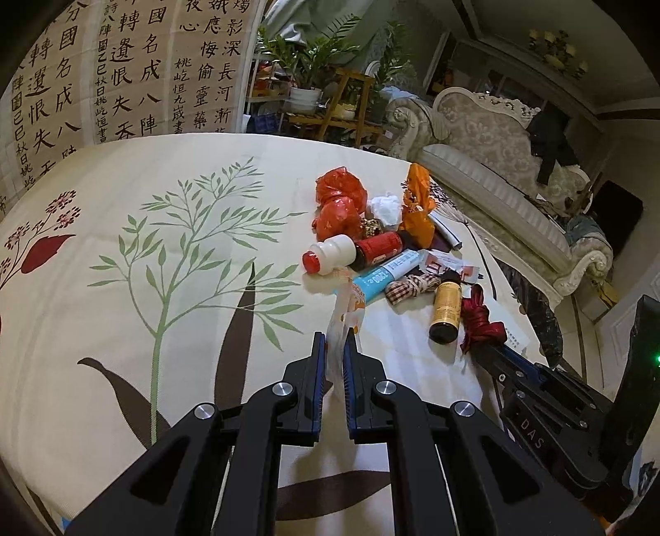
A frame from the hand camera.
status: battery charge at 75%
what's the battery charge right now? 75%
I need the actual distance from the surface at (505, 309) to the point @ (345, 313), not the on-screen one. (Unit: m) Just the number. 0.213
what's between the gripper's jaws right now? a clear, crinkly piece of plastic
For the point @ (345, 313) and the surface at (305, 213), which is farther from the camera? surface at (305, 213)
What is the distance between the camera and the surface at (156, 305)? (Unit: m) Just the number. 0.142
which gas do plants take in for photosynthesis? carbon dioxide
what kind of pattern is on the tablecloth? leaves and plant stems
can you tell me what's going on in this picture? a black two-jawed gripper reaches over a table with a cluster of small items on it, in a living room with an ornate sofa and potted plants behind.
